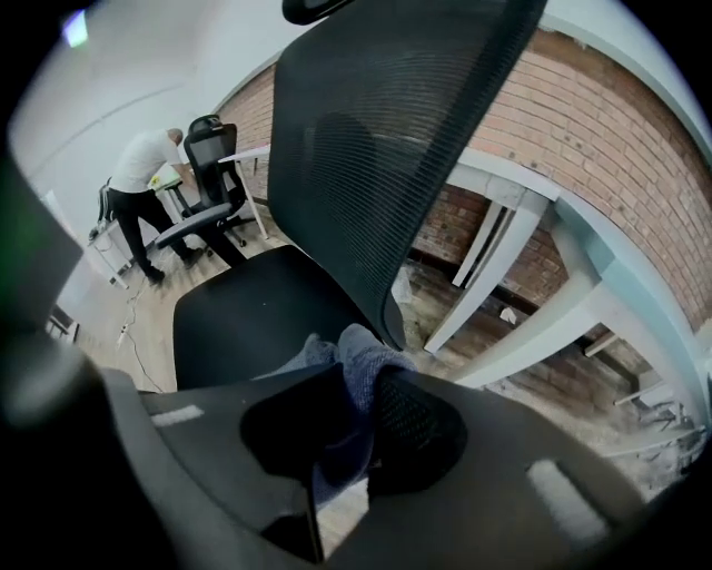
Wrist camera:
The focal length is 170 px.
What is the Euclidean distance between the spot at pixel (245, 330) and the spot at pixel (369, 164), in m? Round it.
0.33
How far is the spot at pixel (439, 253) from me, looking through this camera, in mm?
1017
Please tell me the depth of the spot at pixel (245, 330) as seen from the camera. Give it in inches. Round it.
11
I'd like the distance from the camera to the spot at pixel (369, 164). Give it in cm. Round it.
14
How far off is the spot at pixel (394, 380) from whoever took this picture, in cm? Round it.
8
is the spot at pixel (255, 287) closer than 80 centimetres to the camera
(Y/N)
Y
